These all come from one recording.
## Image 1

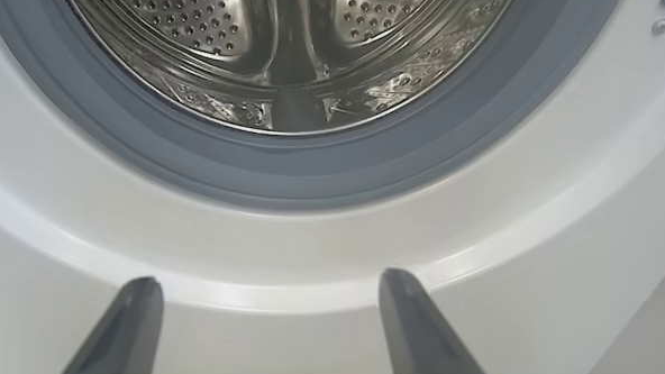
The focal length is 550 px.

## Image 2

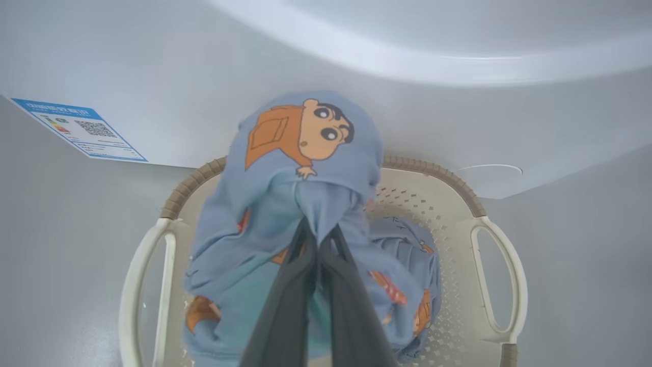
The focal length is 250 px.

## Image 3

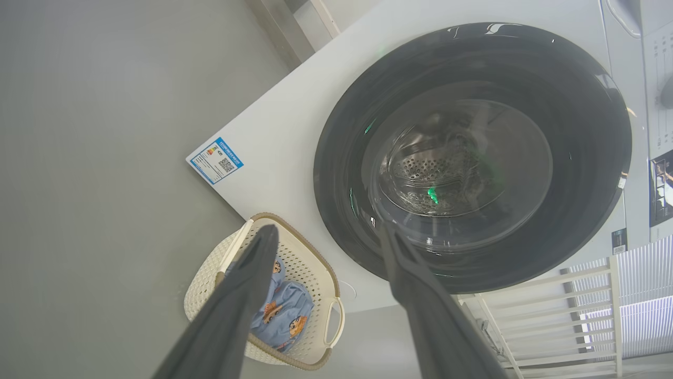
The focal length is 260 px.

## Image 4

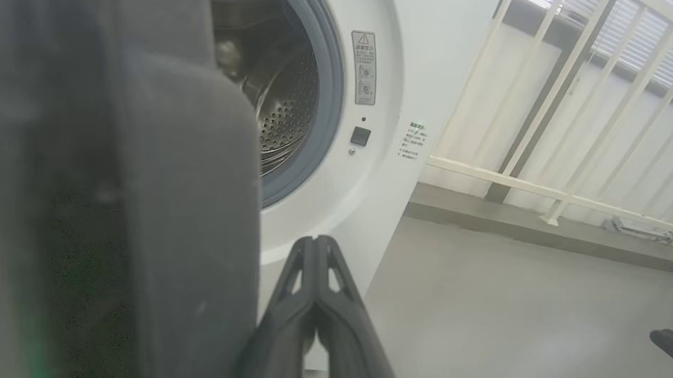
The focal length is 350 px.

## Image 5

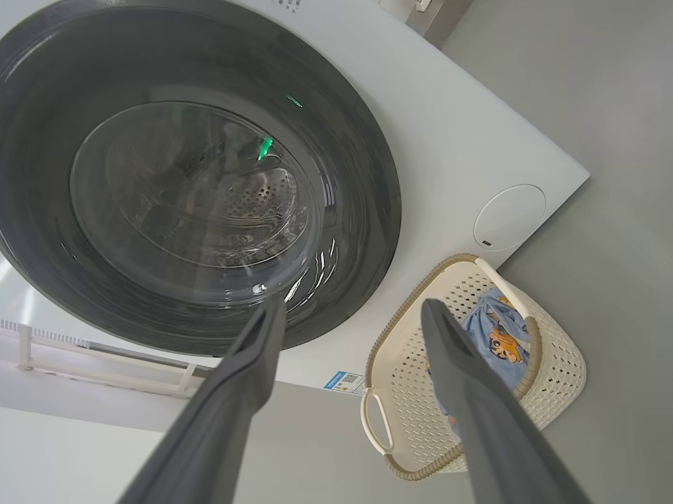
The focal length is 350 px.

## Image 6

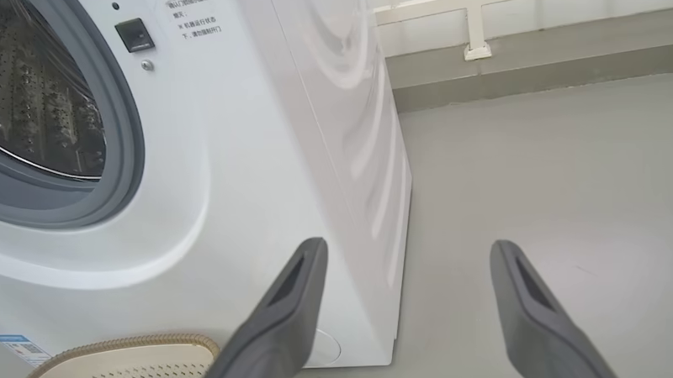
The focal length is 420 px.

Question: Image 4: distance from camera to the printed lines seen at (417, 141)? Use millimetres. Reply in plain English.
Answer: It's about 445 millimeters away.

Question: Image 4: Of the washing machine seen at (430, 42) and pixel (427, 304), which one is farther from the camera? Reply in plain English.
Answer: I think pixel (427, 304).

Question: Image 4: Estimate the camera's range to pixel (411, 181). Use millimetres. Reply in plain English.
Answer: The camera is 470 millimeters from pixel (411, 181).

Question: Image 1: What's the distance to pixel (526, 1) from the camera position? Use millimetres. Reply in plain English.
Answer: The camera is 312 millimeters from pixel (526, 1).

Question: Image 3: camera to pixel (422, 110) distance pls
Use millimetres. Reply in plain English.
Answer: The depth is 390 millimeters.

